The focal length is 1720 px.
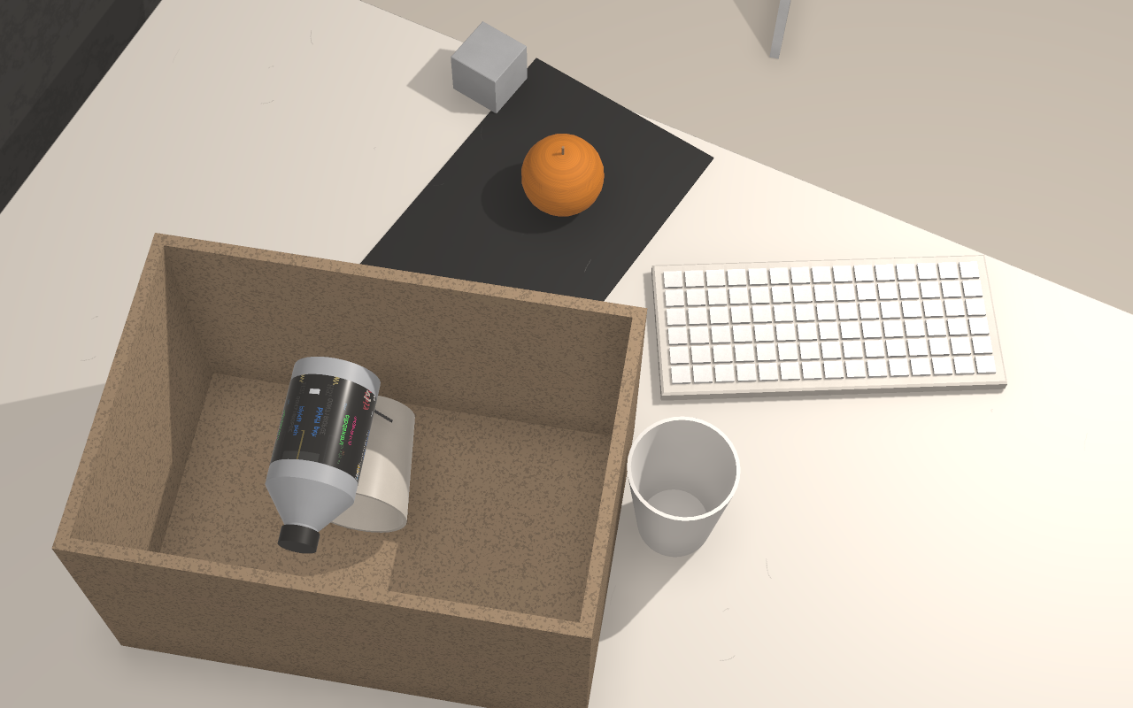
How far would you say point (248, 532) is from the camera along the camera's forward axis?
143.2cm

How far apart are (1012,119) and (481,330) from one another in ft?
4.660

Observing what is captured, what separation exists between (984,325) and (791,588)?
300 mm

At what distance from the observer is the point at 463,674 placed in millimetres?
1298

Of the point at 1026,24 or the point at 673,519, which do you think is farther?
the point at 1026,24

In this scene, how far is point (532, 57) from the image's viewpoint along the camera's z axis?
2564 mm

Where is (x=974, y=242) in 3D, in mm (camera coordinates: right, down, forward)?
(575, -158, 2425)

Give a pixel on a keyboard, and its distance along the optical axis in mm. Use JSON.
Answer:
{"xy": [826, 327], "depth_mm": 1510}

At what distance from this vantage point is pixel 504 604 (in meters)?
1.406

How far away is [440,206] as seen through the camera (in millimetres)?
1581

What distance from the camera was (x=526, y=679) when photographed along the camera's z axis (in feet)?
4.199

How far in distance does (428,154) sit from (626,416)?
46.5 cm

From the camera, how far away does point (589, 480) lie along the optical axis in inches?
57.34

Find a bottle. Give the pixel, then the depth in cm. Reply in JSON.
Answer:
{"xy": [319, 447], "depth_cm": 130.5}

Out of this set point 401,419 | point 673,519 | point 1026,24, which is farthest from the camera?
point 1026,24

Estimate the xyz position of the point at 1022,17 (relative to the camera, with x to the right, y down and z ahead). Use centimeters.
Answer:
(69.2, -51.1, 260.8)

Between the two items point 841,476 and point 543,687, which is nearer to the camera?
point 543,687

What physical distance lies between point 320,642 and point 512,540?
21.0 centimetres

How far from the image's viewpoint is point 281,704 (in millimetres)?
1369
